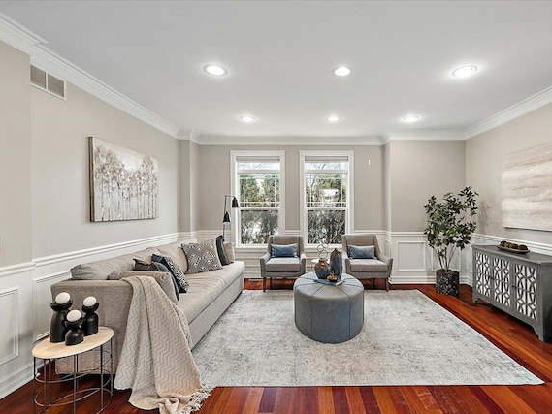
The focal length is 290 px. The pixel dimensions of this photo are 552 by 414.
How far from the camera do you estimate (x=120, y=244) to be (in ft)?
11.6

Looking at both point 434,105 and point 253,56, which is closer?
point 253,56

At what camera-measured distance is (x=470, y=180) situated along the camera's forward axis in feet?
15.8

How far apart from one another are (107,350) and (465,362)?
2945mm

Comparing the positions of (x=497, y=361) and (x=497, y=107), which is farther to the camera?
(x=497, y=107)

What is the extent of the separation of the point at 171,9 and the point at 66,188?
1925 mm

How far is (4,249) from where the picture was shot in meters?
2.16

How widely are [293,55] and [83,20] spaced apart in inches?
60.8

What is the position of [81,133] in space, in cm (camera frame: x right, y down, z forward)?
(-195, -74, 299)

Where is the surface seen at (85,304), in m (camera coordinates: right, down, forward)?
(-1.30, 0.67, 2.03)

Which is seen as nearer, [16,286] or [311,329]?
[16,286]

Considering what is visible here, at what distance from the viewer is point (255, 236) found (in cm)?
573

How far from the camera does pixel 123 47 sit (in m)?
2.41

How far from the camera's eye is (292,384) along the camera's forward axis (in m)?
2.22

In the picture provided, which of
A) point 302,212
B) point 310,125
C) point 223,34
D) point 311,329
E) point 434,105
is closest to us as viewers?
point 223,34

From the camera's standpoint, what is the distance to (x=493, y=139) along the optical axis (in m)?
4.19

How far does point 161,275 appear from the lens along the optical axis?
2.41 meters

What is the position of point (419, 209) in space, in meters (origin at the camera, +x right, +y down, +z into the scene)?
(2.53, 0.05, 5.02)

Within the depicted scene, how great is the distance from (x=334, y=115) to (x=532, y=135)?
2.45 m

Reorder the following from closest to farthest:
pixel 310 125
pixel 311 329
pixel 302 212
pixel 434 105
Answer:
pixel 311 329
pixel 434 105
pixel 310 125
pixel 302 212

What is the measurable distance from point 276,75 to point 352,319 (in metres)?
2.55

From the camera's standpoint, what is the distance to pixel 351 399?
80.1 inches

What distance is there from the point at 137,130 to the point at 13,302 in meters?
2.43
